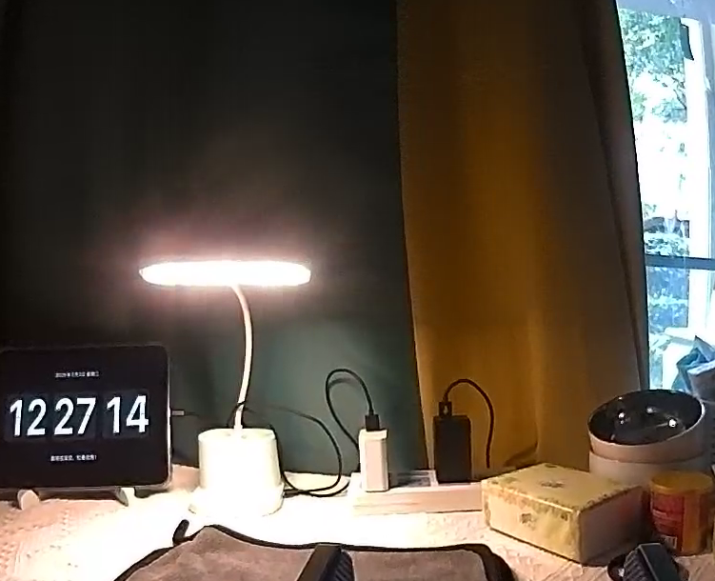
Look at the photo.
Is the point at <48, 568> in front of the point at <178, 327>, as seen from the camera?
Yep.
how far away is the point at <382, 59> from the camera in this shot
66.7 cm.
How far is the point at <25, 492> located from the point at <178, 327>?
28.5 cm.
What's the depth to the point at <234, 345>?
71.1 cm.
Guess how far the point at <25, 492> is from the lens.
59.1 cm.
